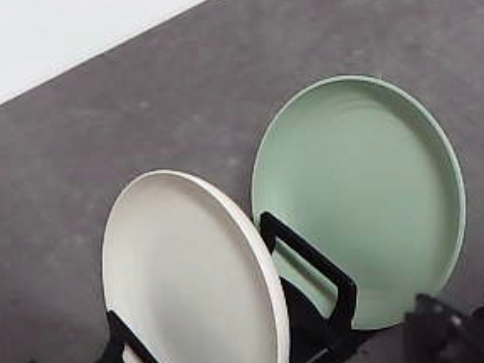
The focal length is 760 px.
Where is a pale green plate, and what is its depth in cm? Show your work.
Position in the image: (355, 167)
Edges: (286, 104), (446, 279)
Apparent size = sqrt((446 - 286)^2 + (279 - 104)^2) = 237 px
True size ≈ 18.8 cm
Depth = focal length * true size / apparent size = 760 * 18.8 / 237 = 60.3 cm
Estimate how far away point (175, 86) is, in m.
0.923
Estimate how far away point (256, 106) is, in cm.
87.1
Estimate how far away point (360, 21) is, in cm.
96.9
